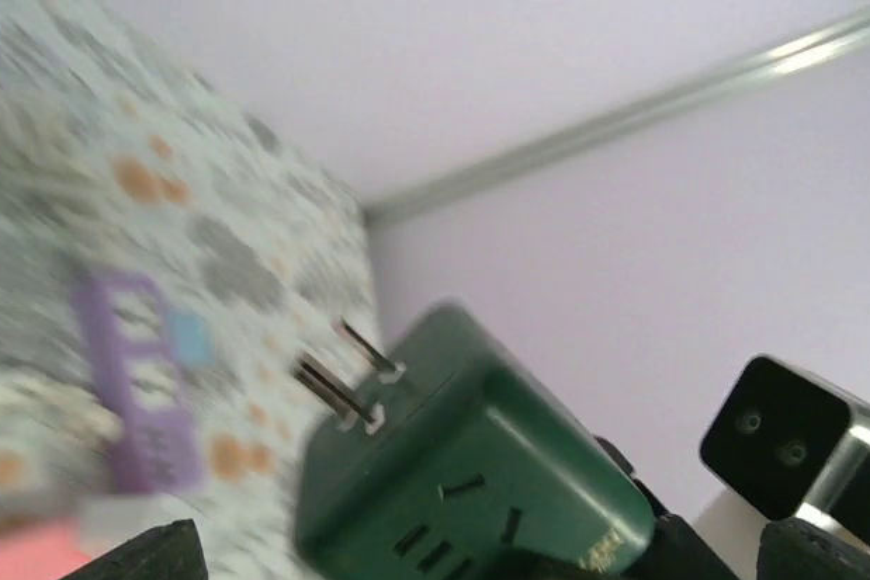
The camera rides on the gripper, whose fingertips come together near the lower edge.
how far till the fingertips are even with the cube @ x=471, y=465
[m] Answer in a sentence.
The remaining forward travel before the fingers are even with the cube @ x=471, y=465 is 0.020 metres.

